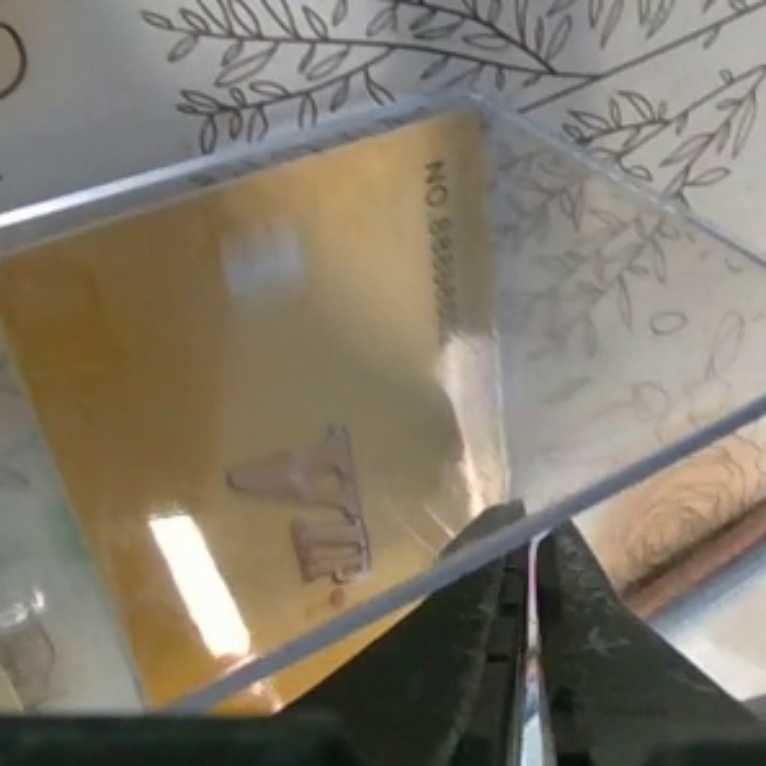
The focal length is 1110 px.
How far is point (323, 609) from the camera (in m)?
0.158
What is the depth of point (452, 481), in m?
0.159
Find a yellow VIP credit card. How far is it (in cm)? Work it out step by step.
Location: (246, 328)
Edge pixels: (65, 485), (488, 344)
Apparent size = √((488 − 65)² + (485 − 344)²) = 446 px
True size ≈ 5.5 cm
Distance = focal length × true size / apparent size = 1110 × 5.5 / 446 = 13.7 cm
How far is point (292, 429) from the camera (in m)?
0.137
